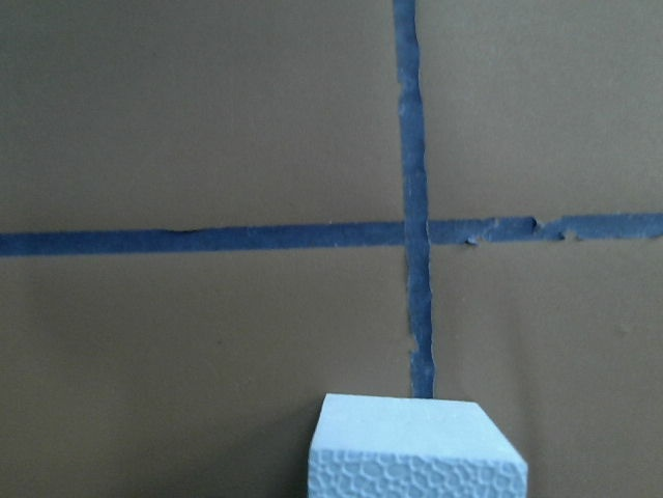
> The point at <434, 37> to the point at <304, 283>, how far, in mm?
116 millimetres.
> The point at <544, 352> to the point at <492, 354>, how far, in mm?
20 millimetres.
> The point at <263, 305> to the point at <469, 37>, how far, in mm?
140 millimetres.
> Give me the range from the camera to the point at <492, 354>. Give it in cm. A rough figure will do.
19 centimetres.
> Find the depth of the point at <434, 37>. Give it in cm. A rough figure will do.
20 centimetres.
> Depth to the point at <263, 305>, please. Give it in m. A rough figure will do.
0.20 metres.
